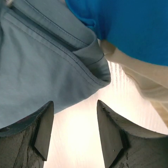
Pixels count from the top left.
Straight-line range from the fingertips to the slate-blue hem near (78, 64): 42 mm.
